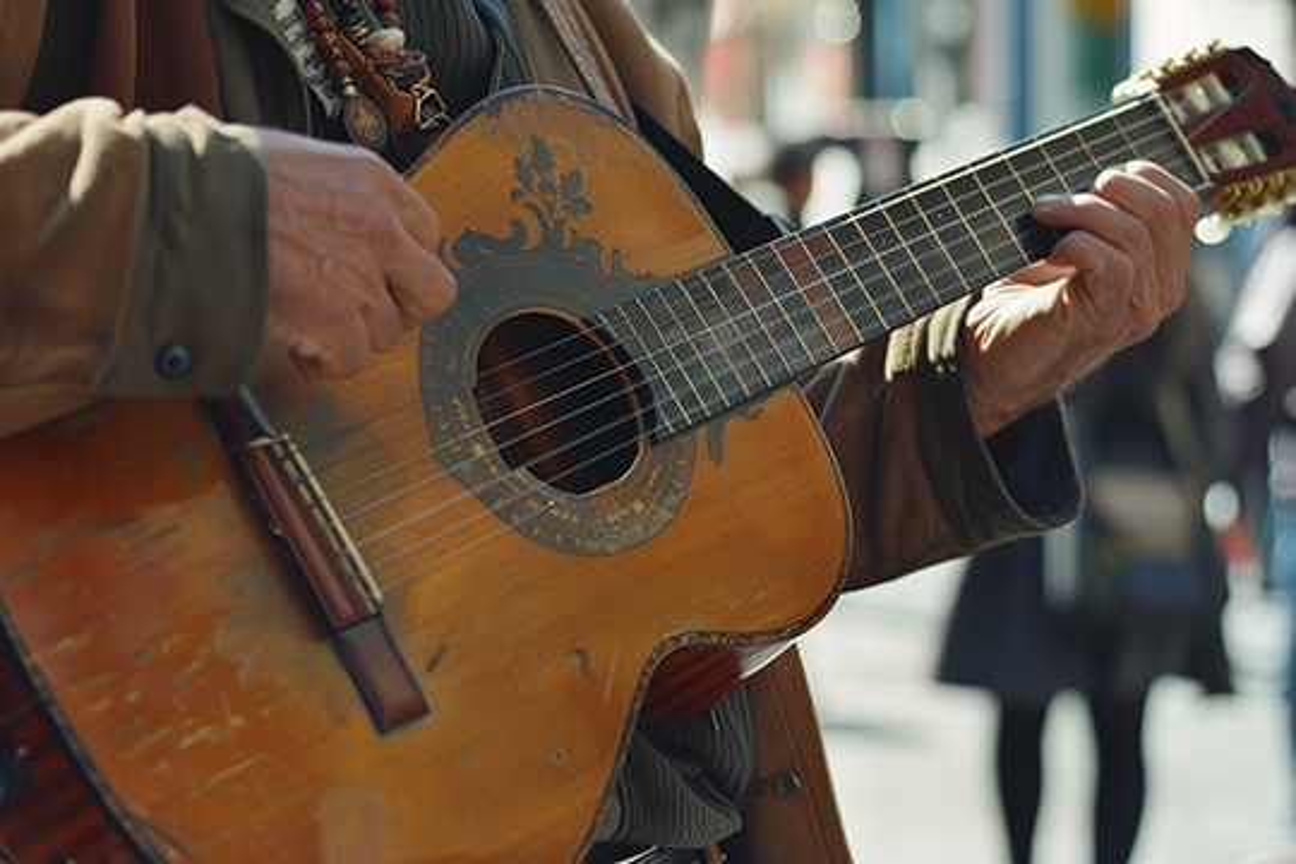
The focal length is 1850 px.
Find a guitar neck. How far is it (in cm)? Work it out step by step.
Position in the image: (867, 267)
Edges: (646, 373), (1174, 128)
Apparent span = √((1174 - 646)² + (373 - 128)²) = 582 px
Actual span ≈ 31.8 cm
Depth = focal length · actual span / apparent span = 1850 · 31.8 / 582 = 101.1 cm
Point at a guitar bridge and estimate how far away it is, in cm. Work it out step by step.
Position in the image: (325, 562)
Edges: (236, 397), (409, 723)
Apparent span = √((409 - 236)² + (723 - 397)²) = 369 px
Actual span ≈ 16.5 cm
Depth = focal length · actual span / apparent span = 1850 · 16.5 / 369 = 82.7 cm
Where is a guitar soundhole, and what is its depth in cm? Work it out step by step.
Position in the image: (558, 404)
Edges: (498, 327), (615, 478)
Apparent span = √((615 - 498)² + (478 - 327)²) = 191 px
Actual span ≈ 9.8 cm
Depth = focal length · actual span / apparent span = 1850 · 9.8 / 191 = 94.9 cm
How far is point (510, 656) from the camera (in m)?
0.864
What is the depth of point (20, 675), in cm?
77.0
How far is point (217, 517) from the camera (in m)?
0.821
